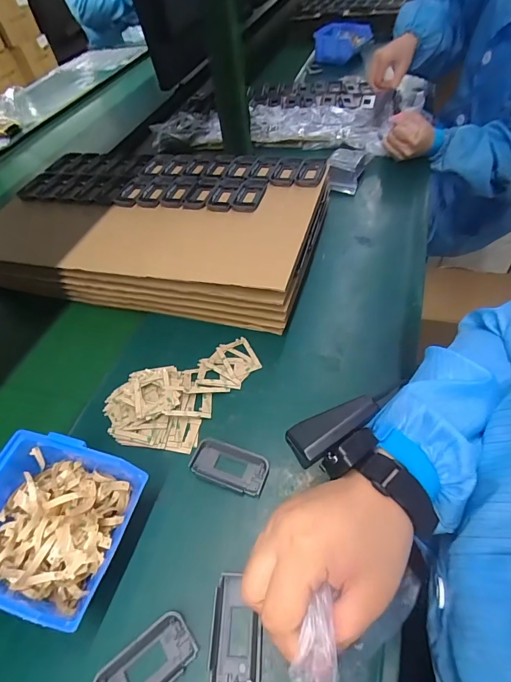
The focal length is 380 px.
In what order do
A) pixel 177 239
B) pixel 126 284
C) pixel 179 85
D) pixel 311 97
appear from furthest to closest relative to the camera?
pixel 179 85 → pixel 311 97 → pixel 177 239 → pixel 126 284

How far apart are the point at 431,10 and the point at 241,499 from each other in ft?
2.945

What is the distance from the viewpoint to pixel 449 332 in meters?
1.014

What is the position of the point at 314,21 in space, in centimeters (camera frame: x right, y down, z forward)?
(18.5, -99.7, 118.4)

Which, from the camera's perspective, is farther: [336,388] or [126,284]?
[126,284]

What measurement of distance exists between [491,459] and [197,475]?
0.830ft

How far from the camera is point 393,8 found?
41.97 inches

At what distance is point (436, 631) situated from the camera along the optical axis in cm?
29.0

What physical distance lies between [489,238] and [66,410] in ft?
3.319

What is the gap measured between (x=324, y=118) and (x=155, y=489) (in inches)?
30.40

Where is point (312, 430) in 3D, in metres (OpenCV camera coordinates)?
(0.042, 0.066, 0.280)

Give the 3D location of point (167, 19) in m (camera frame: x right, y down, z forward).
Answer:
(-0.201, -0.740, 0.872)

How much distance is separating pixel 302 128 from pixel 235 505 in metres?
0.726

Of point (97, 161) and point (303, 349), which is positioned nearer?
point (303, 349)

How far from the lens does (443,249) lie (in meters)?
0.987

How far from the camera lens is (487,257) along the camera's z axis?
4.789 feet

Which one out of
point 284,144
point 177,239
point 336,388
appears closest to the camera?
point 336,388

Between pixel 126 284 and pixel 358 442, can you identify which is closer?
pixel 358 442

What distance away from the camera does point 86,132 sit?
1.183 m

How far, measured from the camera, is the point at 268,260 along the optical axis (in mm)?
569

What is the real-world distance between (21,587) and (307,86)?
1039 millimetres

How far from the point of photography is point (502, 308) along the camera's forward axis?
1.138 feet

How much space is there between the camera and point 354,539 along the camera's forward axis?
22.9cm
